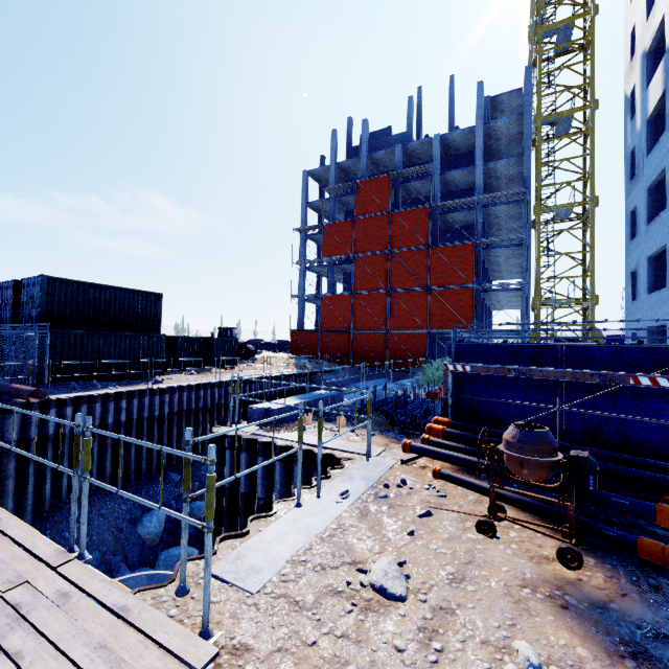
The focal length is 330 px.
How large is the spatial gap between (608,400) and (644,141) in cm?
2360

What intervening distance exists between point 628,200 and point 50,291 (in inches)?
1374

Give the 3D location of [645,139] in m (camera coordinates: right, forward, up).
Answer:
(18.29, 19.67, 11.47)

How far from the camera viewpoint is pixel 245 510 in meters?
7.73

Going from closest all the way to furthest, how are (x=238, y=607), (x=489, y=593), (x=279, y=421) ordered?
1. (x=238, y=607)
2. (x=489, y=593)
3. (x=279, y=421)

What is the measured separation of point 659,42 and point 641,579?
97.6ft

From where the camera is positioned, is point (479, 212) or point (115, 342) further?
point (479, 212)

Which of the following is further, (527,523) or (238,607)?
(527,523)

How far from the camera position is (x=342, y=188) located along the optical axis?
37.7m

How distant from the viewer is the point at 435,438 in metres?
6.71

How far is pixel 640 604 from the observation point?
294 centimetres

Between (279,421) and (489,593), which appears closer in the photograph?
(489,593)

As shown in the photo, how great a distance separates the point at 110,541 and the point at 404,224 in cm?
3164

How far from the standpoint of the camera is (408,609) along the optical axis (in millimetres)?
2797

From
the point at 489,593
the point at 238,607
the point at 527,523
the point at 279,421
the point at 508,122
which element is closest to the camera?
the point at 238,607

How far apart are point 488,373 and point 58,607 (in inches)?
261

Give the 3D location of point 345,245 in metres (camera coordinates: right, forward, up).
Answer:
(1.18, 36.06, 9.64)

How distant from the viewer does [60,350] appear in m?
15.4

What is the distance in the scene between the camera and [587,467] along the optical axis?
346 centimetres

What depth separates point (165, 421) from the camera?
1595 cm

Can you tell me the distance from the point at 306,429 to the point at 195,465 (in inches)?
438

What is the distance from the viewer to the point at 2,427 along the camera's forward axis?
1100 cm

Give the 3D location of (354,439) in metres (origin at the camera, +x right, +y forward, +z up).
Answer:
(0.48, 7.89, -2.48)
